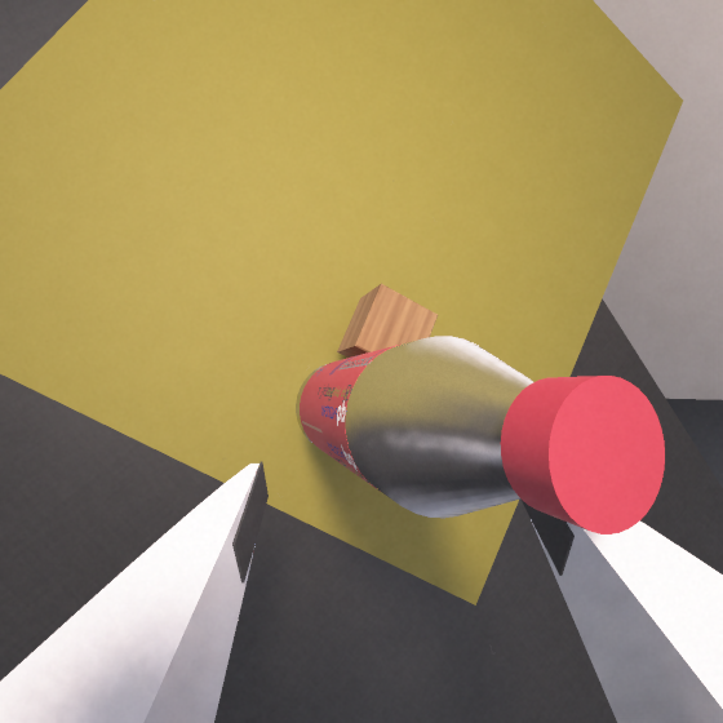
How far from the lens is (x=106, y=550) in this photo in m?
0.209

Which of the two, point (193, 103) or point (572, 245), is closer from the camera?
point (193, 103)

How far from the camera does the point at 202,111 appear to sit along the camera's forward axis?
24.0cm

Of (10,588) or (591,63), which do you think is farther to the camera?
(591,63)

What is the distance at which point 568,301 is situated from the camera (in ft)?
1.069

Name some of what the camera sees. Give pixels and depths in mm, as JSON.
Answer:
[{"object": "cube", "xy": [385, 323], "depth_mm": 225}, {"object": "bottle", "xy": [464, 433], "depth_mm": 93}]

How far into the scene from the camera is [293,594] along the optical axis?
23.9 cm

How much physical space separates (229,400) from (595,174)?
370mm

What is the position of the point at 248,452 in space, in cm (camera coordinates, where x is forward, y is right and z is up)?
(23.5, -7.0, -5.6)

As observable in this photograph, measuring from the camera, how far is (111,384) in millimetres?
214

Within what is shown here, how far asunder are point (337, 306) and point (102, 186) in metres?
0.153

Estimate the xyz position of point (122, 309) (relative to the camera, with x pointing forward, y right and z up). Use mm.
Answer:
(218, -137, 30)

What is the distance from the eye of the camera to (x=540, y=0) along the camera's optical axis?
33.8 centimetres

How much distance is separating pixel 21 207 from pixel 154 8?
148 millimetres

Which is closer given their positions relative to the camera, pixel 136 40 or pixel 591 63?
pixel 136 40

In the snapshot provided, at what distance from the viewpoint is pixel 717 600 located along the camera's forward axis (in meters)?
0.078

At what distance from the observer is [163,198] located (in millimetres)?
229

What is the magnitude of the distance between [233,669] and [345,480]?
4.91 inches
